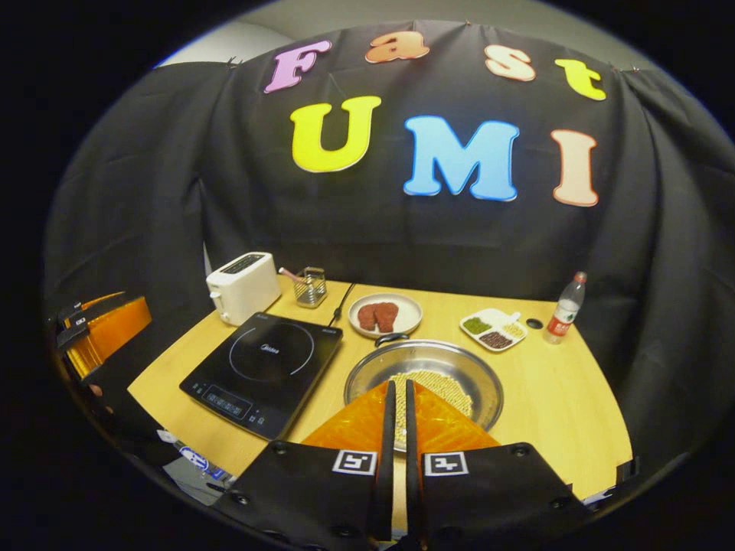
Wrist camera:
From the lens, the spot at (300,156) is about 0.762 meters away.
Looking at the wooden table near (564,398) and the spot at (485,166), the one further back is the spot at (485,166).
As far as I can tell, the induction cooktop near (262,367) is 0.438 meters from the camera.
The pot near (426,362) lies at roughly 0.471 meters from the camera.
The camera is separated from the spot at (546,427) by 0.277 meters.
The spot at (548,206) appears at a camera distance of 0.604 meters.
Between the spot at (527,165) and the spot at (566,282), the one lying at greater depth is the spot at (566,282).
As the crow flies, the pot near (426,362) to the induction cooktop near (262,367) is 0.340 meters.
